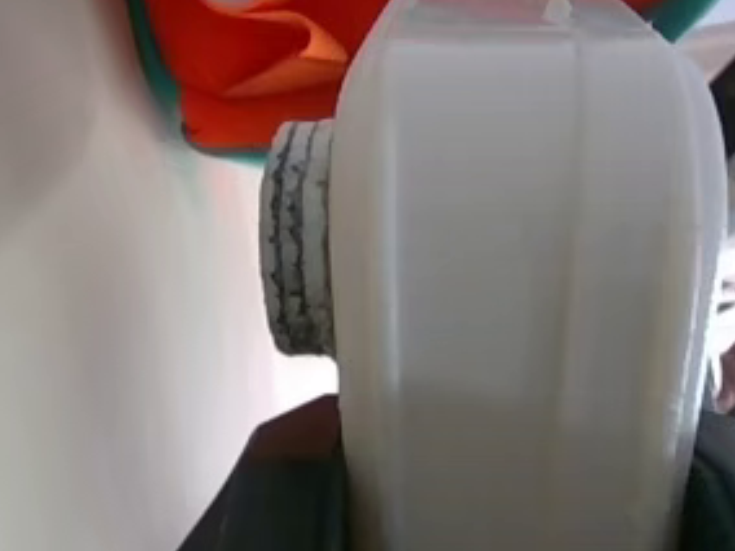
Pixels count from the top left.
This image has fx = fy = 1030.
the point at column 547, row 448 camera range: 7.0 cm
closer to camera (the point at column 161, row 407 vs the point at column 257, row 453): the point at column 257, row 453
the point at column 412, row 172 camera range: 6.9 cm
